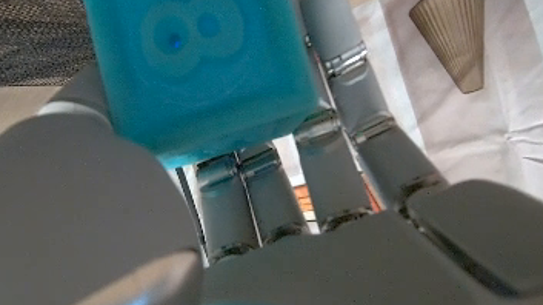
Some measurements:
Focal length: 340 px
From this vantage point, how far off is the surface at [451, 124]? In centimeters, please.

47.2 centimeters.

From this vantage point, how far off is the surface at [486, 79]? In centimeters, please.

43.9 centimeters.

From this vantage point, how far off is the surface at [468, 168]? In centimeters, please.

47.1 centimeters.

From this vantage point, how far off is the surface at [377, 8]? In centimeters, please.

49.3 centimeters.

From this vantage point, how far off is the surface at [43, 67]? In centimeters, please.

28.6 centimeters.

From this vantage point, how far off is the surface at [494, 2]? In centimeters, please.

42.0 centimeters.

